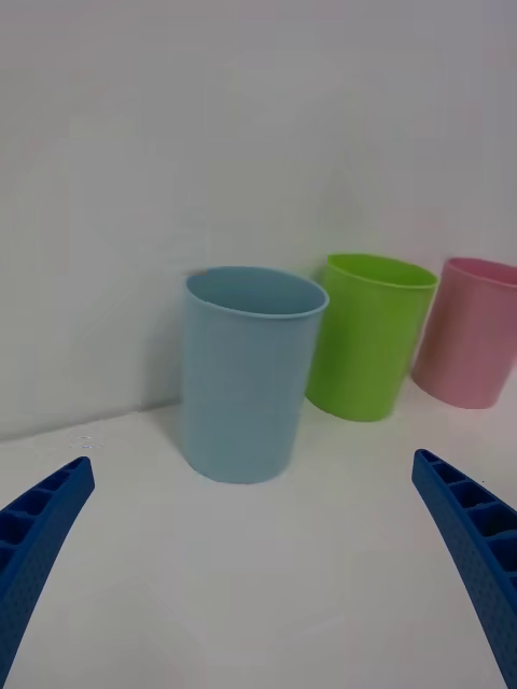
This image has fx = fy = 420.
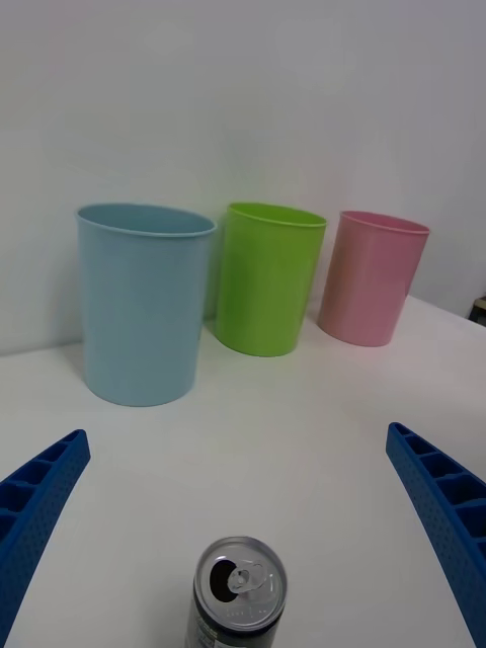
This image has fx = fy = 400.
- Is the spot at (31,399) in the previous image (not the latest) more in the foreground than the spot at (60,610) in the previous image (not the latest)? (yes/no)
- no
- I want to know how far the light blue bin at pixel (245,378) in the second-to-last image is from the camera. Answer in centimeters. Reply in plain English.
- I'd say 43.7 centimeters.
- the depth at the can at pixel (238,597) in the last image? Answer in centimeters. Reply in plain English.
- Around 21.3 centimeters.
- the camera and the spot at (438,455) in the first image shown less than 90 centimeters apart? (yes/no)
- yes
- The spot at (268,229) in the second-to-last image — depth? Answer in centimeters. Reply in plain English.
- Estimated at 59.6 centimeters.
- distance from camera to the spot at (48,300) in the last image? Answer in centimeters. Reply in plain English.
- 56.9 centimeters, roughly.
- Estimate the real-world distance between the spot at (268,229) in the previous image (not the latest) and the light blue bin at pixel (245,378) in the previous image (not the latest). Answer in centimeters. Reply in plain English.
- It comes to 25.5 centimeters.
